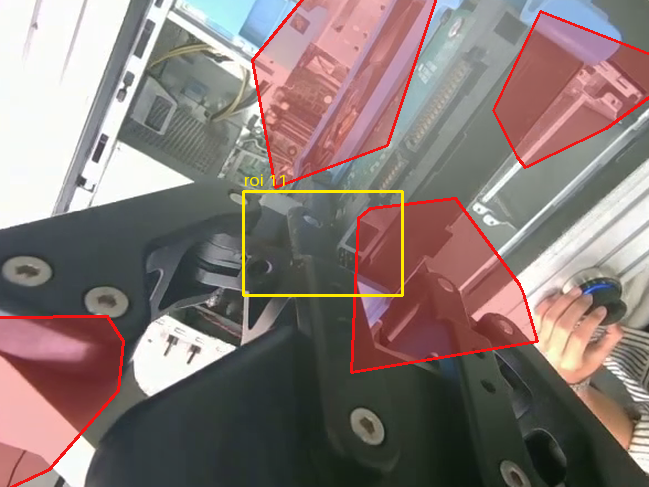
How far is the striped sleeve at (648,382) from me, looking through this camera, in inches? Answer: 33.1 inches
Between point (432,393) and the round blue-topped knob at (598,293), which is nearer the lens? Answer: Point (432,393)
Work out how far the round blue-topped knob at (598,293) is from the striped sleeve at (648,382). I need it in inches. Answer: 17.0 inches
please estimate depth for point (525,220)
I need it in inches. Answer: 14.4 inches
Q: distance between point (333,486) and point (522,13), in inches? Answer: 4.0 inches
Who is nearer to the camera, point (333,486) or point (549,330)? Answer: Point (333,486)
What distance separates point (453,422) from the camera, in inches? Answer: 3.3 inches
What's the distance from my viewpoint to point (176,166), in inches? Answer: 14.0 inches
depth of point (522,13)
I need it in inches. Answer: 3.7 inches
